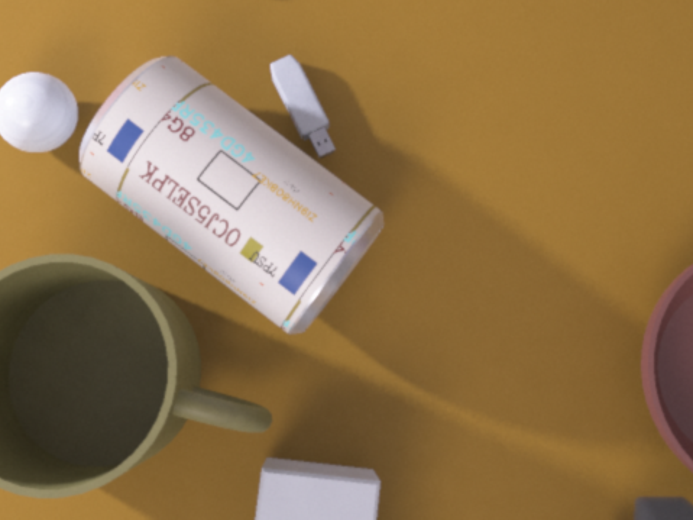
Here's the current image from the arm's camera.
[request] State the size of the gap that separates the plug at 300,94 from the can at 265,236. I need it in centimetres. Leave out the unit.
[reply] 1.4
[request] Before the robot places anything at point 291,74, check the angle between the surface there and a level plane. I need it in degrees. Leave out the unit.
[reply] 1
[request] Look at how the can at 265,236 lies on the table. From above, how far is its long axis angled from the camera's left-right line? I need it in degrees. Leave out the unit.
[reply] 37
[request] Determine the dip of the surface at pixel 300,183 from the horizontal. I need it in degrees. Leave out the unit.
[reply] 33
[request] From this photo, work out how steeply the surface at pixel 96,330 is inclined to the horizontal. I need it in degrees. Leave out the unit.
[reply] 0
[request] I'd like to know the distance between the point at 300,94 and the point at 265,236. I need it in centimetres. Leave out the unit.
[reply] 9.2
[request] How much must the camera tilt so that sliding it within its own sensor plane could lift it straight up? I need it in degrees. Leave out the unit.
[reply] 84
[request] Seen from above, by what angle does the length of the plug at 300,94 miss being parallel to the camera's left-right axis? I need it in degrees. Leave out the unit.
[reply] 63
